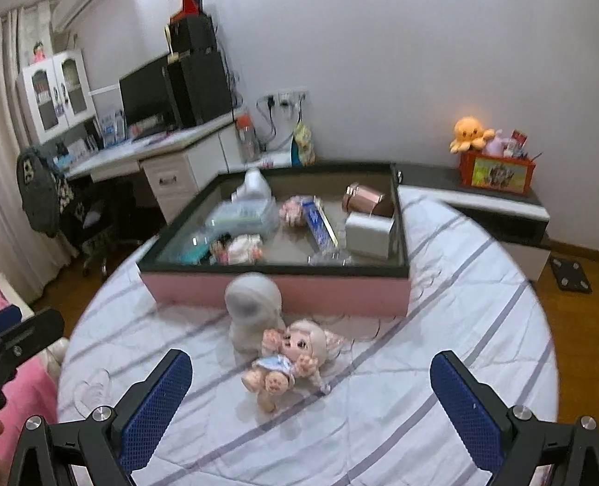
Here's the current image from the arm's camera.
Depth reading at the spot at pixel (97, 260)?

Approximately 1836 millimetres.

Tell me the distance from the camera to the spot at pixel (342, 434).

Approximately 164 millimetres.

What's the as-the-crow-flies distance from the doll seen at (292, 358) to the spot at pixel (201, 129)?

Approximately 1188 millimetres.

Say which is more distant from the camera: the doll seen at (292, 358) or the orange plush seen at (470, 133).

The orange plush.

Judging from the image, how far is the pink box seen at (345, 295) from the spot at pixel (97, 260)?

Approximately 2286 millimetres.

In terms of distance to the camera, which is greater: the spot at pixel (196, 314) or the pink box seen at (345, 295)?

The spot at pixel (196, 314).

